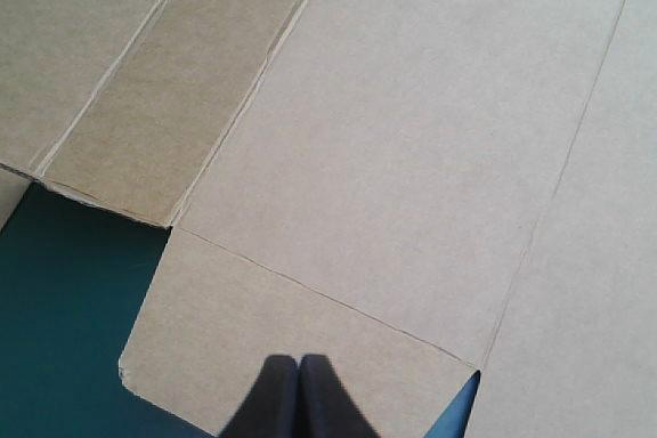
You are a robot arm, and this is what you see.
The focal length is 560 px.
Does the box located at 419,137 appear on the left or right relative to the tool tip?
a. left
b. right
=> b.
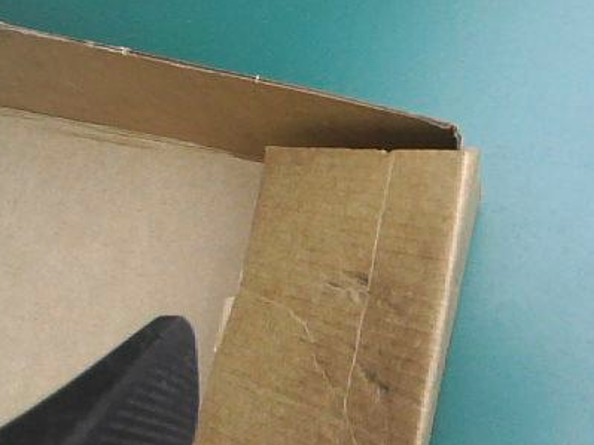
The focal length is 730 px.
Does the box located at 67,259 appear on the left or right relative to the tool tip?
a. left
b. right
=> a.
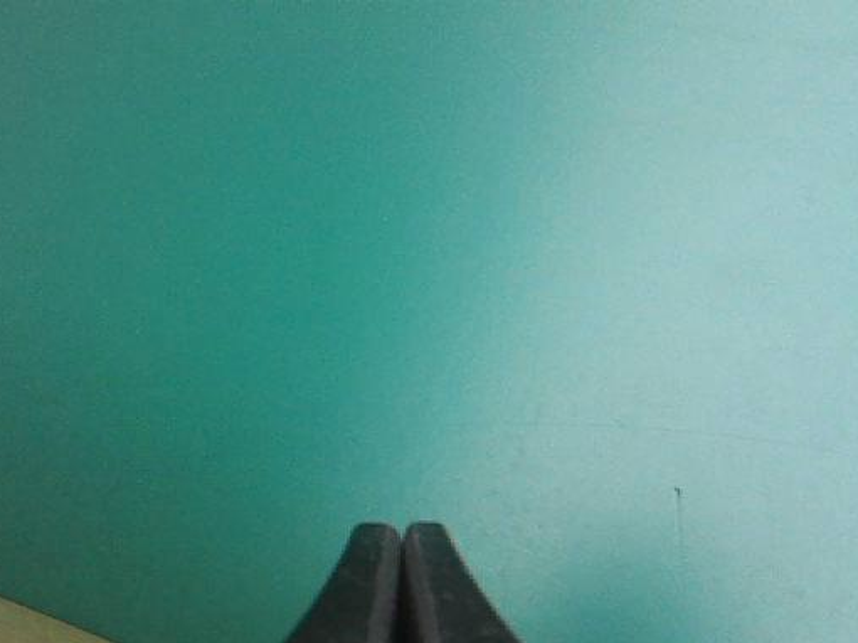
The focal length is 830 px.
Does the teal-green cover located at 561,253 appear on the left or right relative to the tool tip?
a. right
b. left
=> a.
